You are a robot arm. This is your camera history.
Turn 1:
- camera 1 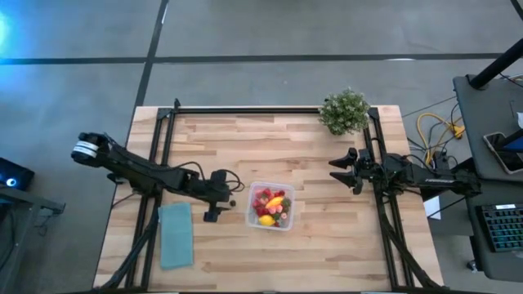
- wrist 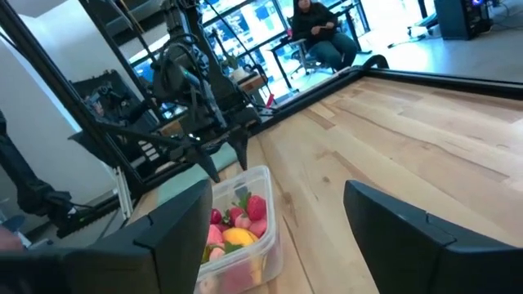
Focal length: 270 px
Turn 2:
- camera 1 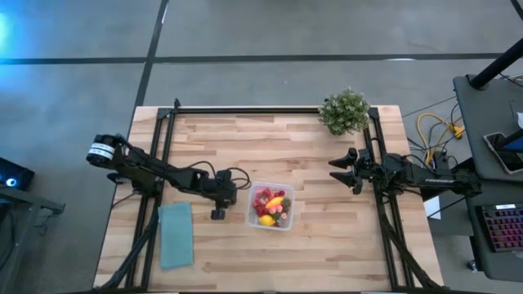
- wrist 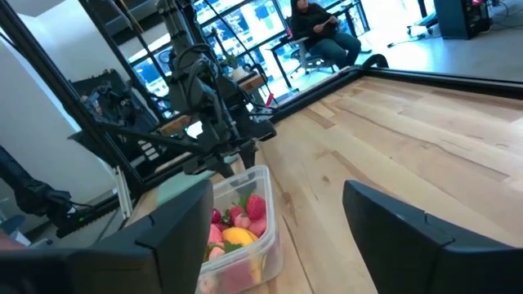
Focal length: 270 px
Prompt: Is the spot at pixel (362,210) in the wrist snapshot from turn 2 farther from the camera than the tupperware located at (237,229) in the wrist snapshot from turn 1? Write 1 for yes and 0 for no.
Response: 0

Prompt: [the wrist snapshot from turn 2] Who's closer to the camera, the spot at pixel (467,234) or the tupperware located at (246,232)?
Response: the spot at pixel (467,234)

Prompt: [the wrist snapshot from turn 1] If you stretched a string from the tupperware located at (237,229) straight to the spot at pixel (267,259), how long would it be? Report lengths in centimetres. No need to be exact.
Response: 7 centimetres

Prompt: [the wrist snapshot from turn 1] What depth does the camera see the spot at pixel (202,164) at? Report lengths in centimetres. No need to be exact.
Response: 49 centimetres

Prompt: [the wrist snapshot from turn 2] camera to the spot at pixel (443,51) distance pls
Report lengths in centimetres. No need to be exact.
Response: 296 centimetres

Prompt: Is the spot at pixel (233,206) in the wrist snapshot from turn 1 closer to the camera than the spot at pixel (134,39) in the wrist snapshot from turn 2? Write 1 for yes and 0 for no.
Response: 1

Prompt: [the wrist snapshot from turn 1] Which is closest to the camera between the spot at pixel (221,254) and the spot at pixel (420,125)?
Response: the spot at pixel (221,254)

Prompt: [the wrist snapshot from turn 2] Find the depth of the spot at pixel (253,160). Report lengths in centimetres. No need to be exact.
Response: 49 centimetres

